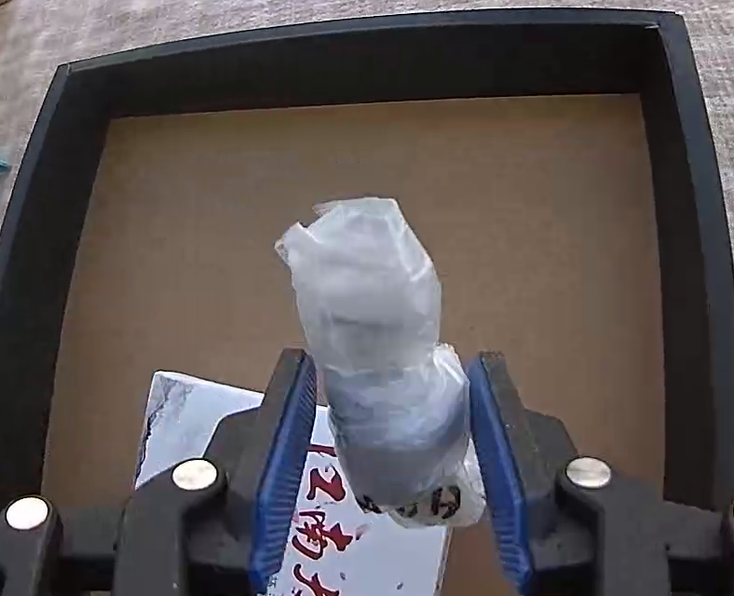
Give me the range from the camera to the spot at pixel (266, 470). No need to be exact. Write numbers in words.
Answer:
eighty-three millimetres
The spot at pixel (402, 200): more than 380 millimetres from the lens or not? Answer yes or no.
Answer:
no
Please give distance of the spot at pixel (253, 544) from the spot at pixel (61, 162). No need to be exact. Write numbers in words.
Answer:
two hundred seventy-three millimetres
The spot at pixel (61, 162) closer than 410 millimetres to the lens? Answer yes or no.
Answer:
yes
